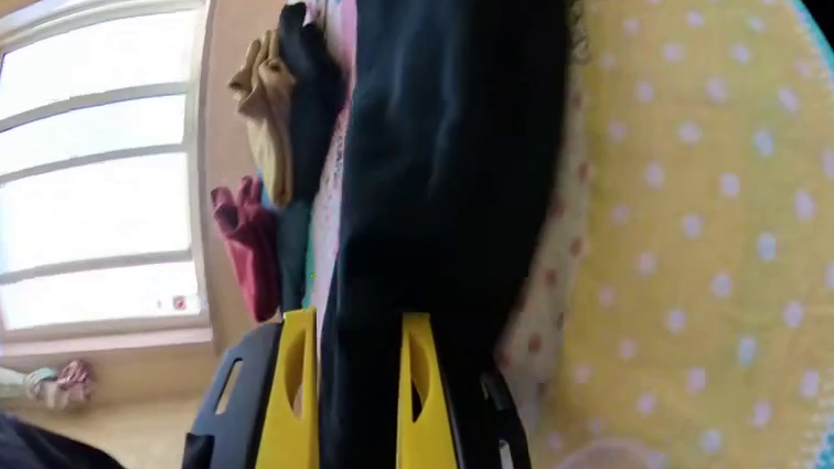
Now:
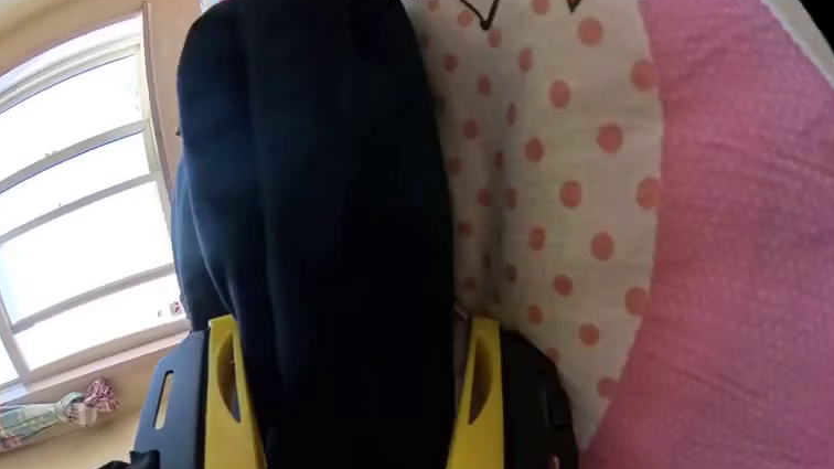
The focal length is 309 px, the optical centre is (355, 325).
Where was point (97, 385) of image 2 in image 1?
[74, 368]
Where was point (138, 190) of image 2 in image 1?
[165, 158]
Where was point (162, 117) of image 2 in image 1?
[212, 84]
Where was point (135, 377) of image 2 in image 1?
[117, 369]
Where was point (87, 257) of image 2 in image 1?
[93, 221]
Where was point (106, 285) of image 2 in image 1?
[107, 257]
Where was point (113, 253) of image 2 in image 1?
[122, 223]
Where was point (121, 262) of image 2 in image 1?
[130, 235]
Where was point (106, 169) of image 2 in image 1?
[136, 127]
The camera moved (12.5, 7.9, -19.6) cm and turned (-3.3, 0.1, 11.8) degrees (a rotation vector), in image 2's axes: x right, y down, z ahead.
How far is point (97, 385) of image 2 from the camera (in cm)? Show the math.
Match in image 1: (74, 368)
Lens distortion: too large to triangulate
Depth by eye ≈ 126.8 cm
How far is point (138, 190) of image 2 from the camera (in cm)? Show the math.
Match in image 1: (165, 158)
Lens distortion: too large to triangulate
Depth by eye ≈ 125.0 cm
